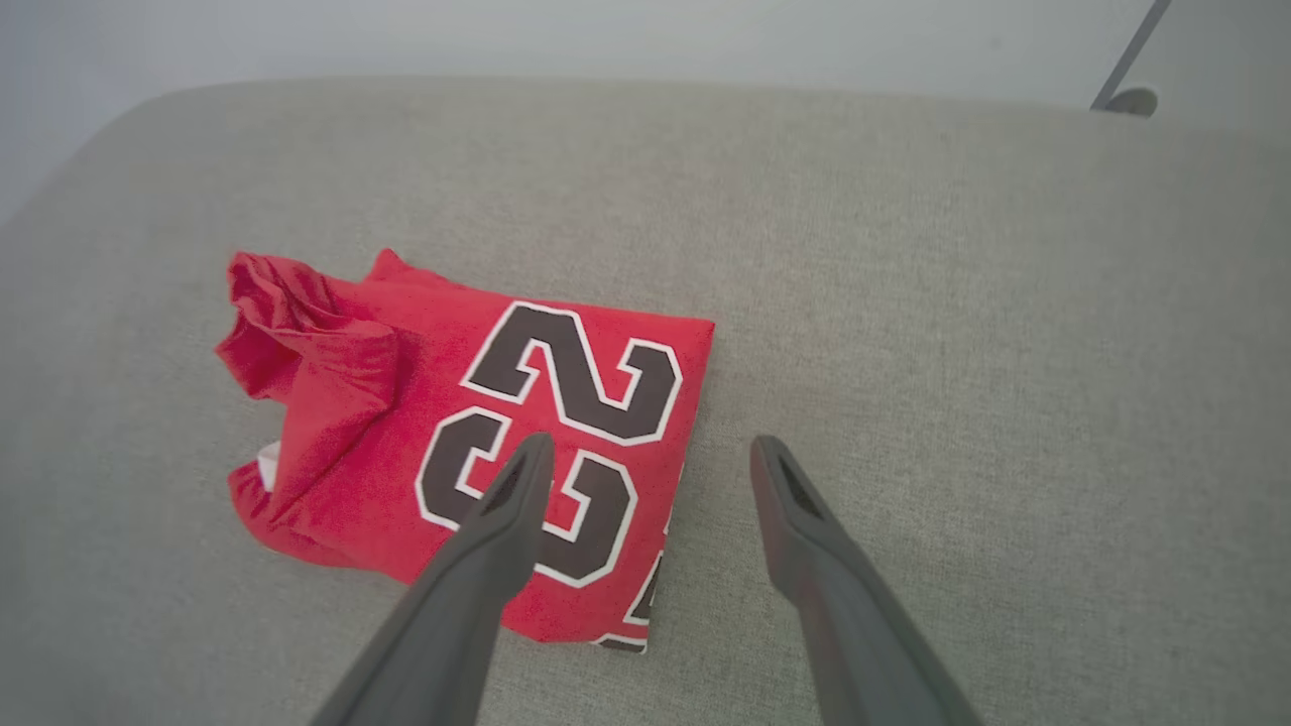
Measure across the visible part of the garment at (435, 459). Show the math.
True size ≈ 12.0 cm
Edge pixels: (409, 580), (473, 289)
Apparent size = √((473 − 409)² + (580 − 289)²) = 298 px
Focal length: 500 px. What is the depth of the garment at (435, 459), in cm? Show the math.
Depth = focal length × true size / apparent size = 500 × 12.0 / 298 = 20.1 cm
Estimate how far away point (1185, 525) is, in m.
0.179
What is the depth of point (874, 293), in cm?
24.1
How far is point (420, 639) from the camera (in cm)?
6.2
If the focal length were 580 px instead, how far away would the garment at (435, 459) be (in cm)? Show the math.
Depth = focal length × true size / apparent size = 580 × 12.0 / 298 = 23.4 cm
